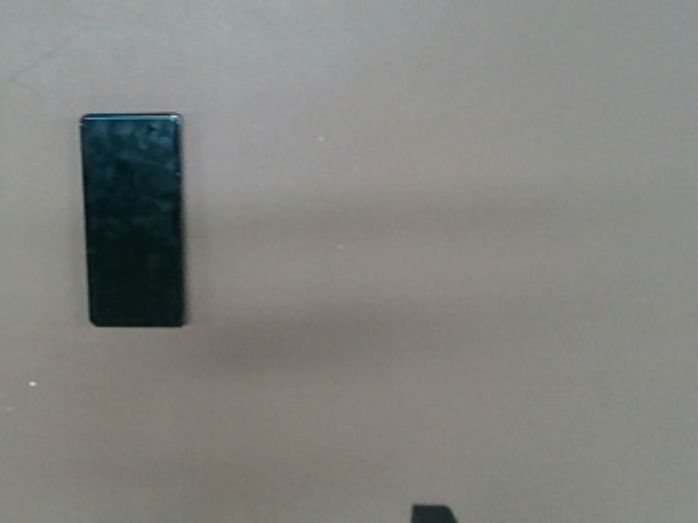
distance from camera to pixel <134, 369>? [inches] 22.3 inches from the camera.
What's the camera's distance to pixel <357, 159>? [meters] Estimated at 0.550 meters.
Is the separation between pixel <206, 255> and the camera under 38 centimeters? No
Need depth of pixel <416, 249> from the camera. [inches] 22.4 inches or so.
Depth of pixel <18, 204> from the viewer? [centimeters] Its depth is about 52.7 centimeters.
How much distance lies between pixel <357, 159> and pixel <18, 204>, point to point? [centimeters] Around 24.9 centimeters.
